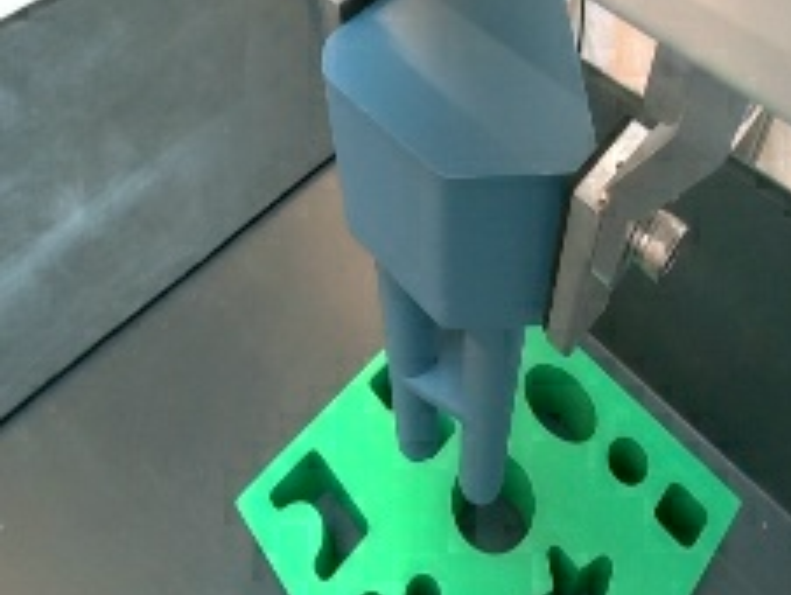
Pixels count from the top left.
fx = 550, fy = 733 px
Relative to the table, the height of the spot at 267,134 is 3.5 cm.
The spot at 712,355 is 5.6 cm above the table.
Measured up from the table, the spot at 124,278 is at 2.1 cm.
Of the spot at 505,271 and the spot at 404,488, the spot at 404,488 is lower.
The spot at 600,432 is 4.9 cm above the table.
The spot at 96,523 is 0.0 cm above the table.
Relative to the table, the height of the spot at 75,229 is 5.6 cm.
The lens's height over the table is 37.4 cm.
